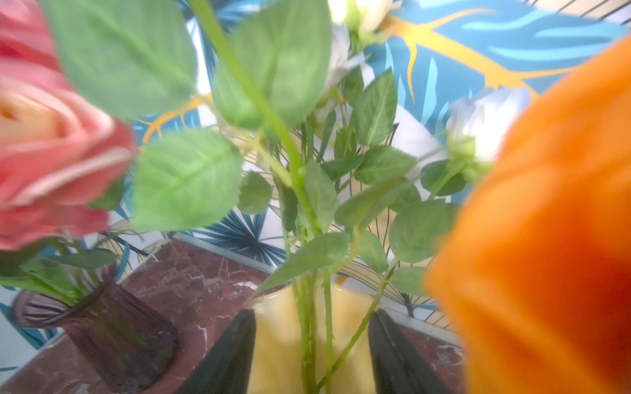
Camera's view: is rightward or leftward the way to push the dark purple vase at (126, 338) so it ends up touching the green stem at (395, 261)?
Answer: Rightward.
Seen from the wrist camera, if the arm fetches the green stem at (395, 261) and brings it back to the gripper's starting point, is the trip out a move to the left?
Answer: No.
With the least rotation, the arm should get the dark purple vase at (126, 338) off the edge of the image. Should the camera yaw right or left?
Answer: Right.
